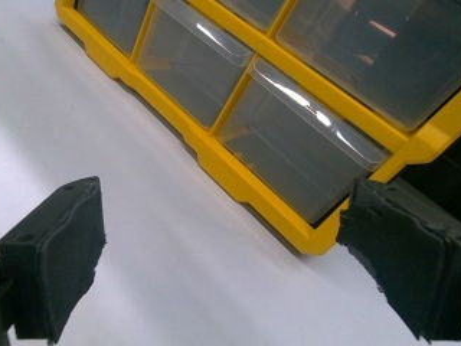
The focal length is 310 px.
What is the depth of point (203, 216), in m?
0.241
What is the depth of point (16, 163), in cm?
20.0
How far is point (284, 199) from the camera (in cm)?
25.6
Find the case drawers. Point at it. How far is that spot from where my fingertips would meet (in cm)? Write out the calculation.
Where the fingertips would meet: pixel (221, 191), depth ~ 11.2 cm
Case drawers: pixel (296, 137), depth ~ 23.7 cm
Ahead = object depth - fingertip depth = 23.7 - 11.2 = 12.5 cm
Right of the fingertips ~ 6.6 cm
Down from the fingertips ~ -3.3 cm
Total distance = sqrt(ahead**2 + right**2 + down**2) = sqrt(12.5**2 + 6.6**2 + (-3.3)**2) = 14.5 cm
